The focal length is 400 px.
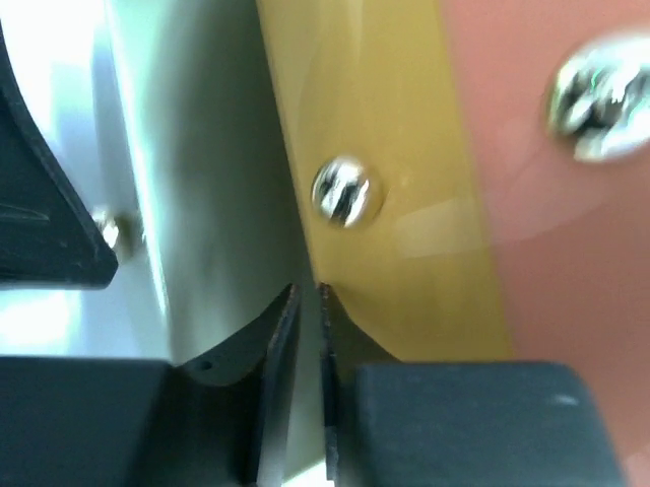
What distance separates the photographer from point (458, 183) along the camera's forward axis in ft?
0.350

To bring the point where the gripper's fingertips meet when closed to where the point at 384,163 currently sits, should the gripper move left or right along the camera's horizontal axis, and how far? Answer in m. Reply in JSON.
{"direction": "right", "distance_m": 0.024}

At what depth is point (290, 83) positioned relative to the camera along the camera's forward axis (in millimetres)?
143

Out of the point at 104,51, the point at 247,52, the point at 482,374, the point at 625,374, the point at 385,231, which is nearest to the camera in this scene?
the point at 482,374

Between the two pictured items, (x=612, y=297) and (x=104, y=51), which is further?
(x=104, y=51)

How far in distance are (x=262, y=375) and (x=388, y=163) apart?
0.075 metres

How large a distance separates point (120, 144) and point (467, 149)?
189 millimetres

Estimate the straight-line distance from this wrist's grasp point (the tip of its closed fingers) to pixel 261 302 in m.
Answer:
0.098

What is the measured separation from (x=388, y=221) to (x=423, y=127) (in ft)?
0.097

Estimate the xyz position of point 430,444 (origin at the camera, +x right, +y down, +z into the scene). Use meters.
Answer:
(0.008, 0.015, 0.030)

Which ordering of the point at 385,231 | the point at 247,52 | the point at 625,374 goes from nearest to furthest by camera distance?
the point at 625,374 < the point at 385,231 < the point at 247,52

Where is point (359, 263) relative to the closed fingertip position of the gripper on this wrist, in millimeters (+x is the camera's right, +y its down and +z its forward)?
(18, -12, -15)

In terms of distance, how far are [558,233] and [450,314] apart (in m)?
0.037

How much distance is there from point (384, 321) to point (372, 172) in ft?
0.158

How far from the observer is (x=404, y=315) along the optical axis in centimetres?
12.5

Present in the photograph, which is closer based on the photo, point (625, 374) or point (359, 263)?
point (625, 374)

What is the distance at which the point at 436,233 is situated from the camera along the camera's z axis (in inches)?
4.47

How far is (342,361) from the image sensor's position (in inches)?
3.12

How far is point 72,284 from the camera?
0.444 feet

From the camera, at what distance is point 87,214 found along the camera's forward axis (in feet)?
0.411

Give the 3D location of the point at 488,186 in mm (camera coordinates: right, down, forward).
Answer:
(41, -16, 100)

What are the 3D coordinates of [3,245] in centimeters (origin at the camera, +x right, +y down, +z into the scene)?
(-9.3, -0.1, 11.3)

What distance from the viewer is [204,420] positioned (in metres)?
0.048

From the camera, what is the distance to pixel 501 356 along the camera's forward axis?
105mm

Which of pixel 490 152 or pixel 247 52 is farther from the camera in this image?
pixel 247 52

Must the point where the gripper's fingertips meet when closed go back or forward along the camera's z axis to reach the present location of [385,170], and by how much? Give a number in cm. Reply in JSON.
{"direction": "back", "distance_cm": 2.8}

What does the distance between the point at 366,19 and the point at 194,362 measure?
0.349ft
